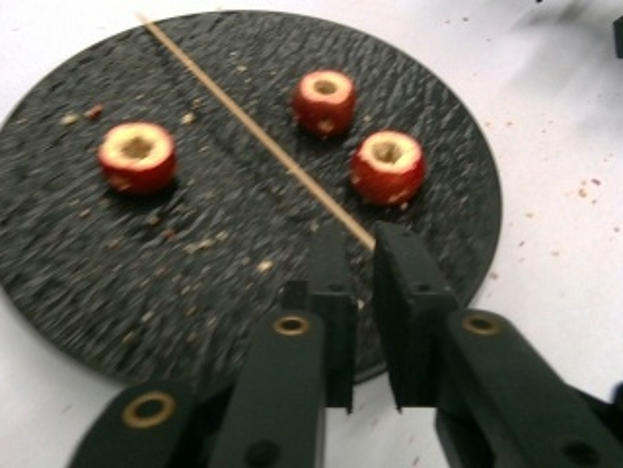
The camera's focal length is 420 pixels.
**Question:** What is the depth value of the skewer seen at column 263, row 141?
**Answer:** 19.9 cm

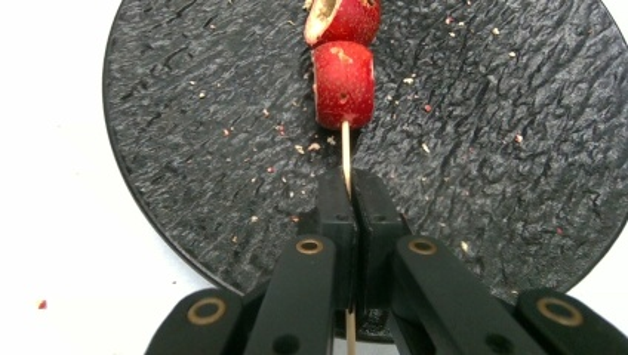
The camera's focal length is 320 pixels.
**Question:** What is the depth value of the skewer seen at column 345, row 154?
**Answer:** 10.8 cm

